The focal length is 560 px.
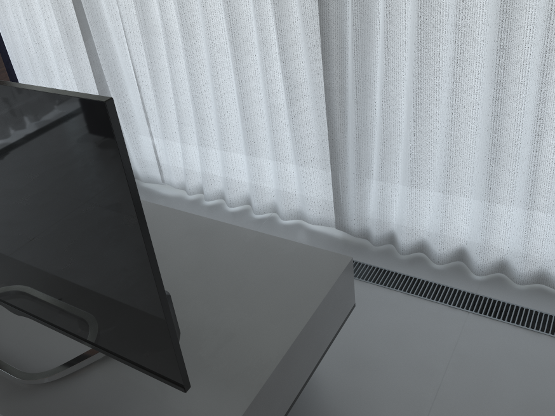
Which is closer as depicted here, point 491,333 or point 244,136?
point 491,333

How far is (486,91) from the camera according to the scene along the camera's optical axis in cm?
192

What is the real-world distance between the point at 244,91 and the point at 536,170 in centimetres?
123

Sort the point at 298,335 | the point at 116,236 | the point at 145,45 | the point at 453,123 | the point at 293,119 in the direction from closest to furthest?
the point at 116,236 < the point at 298,335 < the point at 453,123 < the point at 293,119 < the point at 145,45

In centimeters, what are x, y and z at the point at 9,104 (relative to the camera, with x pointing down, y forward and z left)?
(-20, 105, 51)

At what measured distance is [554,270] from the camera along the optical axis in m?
2.16

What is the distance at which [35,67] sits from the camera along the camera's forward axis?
3235 millimetres

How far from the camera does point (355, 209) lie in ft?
8.15

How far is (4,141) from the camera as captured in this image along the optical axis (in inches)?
44.3

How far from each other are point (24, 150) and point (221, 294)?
2.45 ft

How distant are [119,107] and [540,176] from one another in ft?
6.83

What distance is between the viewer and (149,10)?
8.32ft

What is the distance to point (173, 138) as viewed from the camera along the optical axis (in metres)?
2.93

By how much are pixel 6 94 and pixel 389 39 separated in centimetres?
137

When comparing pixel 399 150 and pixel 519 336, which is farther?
pixel 399 150

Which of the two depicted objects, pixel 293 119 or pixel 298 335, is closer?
pixel 298 335

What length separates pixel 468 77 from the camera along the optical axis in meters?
1.94

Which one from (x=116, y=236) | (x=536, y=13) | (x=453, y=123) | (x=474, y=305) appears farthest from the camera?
(x=474, y=305)

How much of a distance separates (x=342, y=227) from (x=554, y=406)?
3.62 feet

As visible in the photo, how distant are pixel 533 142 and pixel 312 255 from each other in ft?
2.85

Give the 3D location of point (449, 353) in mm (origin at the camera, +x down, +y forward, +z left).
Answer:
(511, 2035, -607)

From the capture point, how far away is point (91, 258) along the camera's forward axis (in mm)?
1191

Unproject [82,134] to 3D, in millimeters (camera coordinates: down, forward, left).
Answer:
(-128, 976, 343)
